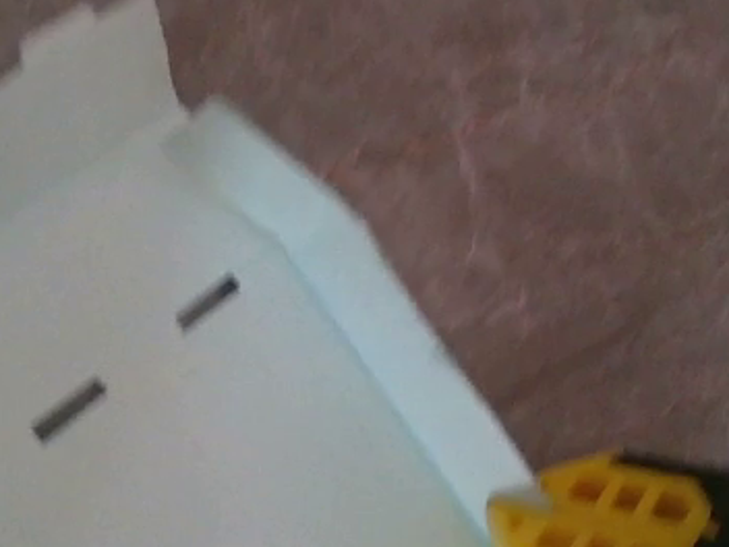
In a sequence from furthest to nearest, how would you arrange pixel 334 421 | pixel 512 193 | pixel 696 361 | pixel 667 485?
pixel 696 361
pixel 512 193
pixel 334 421
pixel 667 485

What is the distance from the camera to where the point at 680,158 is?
1.046 ft

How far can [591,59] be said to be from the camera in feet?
0.994

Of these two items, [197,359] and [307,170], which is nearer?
[197,359]

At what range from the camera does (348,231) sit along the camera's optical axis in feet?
0.761

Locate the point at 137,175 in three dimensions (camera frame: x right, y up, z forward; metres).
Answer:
(-0.062, 0.027, 0.224)

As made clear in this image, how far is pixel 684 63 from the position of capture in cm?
32.5

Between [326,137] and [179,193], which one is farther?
[326,137]

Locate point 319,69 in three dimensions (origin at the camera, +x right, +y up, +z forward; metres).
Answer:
(-0.014, 0.062, 0.253)

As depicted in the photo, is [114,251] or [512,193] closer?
[114,251]

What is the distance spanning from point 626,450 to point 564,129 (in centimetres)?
11.8

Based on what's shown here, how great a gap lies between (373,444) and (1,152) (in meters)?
0.132

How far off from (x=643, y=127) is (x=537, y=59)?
0.174 feet

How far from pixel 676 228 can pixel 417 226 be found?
4.54 inches

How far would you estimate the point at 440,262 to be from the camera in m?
0.264

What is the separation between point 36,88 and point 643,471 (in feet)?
0.635

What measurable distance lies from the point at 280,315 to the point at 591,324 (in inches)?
4.63

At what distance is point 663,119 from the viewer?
1.039ft

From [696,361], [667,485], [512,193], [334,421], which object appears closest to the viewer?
[667,485]

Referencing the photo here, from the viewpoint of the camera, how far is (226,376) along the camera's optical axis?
9.02 inches

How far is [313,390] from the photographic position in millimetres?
240

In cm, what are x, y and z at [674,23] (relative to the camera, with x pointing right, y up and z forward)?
(12.2, 9.8, 32.5)

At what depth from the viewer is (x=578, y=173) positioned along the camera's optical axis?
29.5 centimetres
